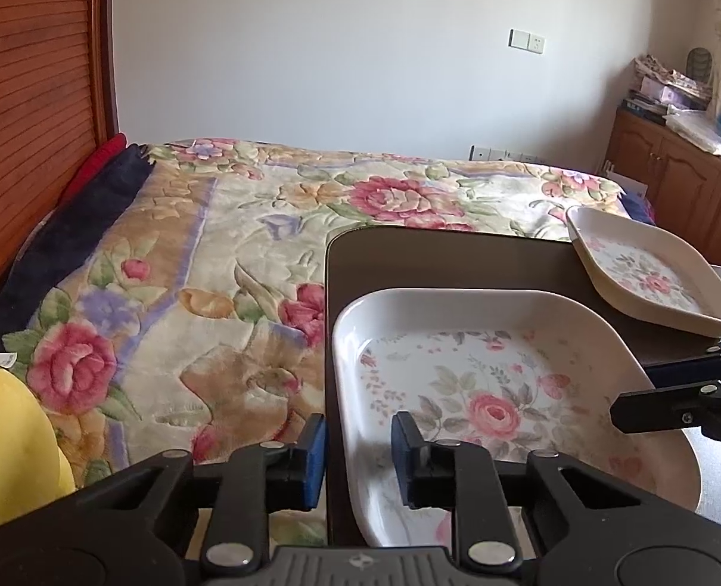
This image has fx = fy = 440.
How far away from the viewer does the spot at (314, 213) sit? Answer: Measured from the camera, the spot at (314, 213) is 917 millimeters away.
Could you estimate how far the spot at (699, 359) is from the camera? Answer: The photo places the spot at (699, 359) at a depth of 171 millimeters.
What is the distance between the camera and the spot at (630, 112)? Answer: Relative to the camera, the spot at (630, 112) sits at a depth of 1819 millimeters.
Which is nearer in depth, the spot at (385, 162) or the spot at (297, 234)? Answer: Between the spot at (385, 162) and the spot at (297, 234), the one more in the foreground is the spot at (297, 234).
